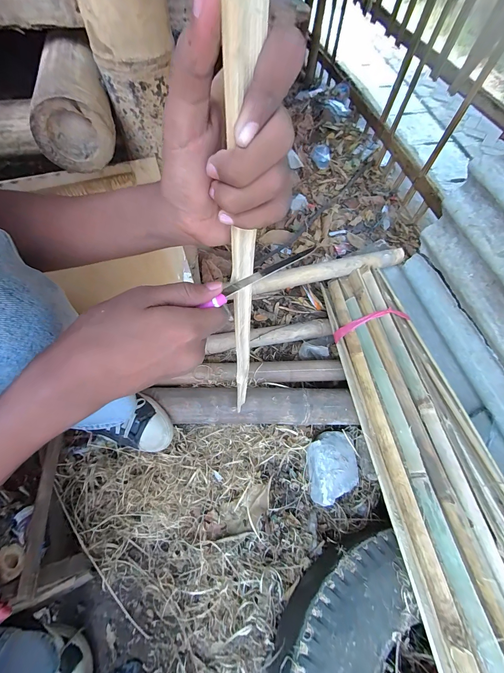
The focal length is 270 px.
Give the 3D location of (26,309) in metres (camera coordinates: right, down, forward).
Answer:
(-0.162, -0.019, 0.192)

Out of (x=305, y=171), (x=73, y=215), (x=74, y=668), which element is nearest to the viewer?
(x=73, y=215)

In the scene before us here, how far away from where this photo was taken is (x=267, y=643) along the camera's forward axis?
0.465m

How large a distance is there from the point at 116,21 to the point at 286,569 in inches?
31.54

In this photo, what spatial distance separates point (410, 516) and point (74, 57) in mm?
762

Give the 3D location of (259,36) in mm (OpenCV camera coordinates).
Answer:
(3, -130, 119)

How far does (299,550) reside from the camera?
1.758 feet

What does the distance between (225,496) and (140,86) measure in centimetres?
67.2

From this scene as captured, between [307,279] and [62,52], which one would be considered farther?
[307,279]

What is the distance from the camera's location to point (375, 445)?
0.525m

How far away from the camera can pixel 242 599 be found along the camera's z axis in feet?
1.602

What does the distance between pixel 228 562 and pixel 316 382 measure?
420 mm

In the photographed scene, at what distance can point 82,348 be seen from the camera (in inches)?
6.78

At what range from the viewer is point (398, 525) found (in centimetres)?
46.8

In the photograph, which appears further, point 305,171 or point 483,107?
point 305,171

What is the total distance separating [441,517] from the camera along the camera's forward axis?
0.419 m

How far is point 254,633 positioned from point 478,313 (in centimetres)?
73.3

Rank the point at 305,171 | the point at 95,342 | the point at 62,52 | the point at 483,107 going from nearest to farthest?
1. the point at 95,342
2. the point at 62,52
3. the point at 483,107
4. the point at 305,171

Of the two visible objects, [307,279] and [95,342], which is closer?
[95,342]

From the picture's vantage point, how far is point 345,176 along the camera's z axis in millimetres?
1083

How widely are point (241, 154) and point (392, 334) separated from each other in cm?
55.6

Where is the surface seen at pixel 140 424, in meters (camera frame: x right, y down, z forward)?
(-0.222, 0.175, 0.537)

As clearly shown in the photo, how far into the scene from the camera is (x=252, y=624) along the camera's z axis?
0.469m
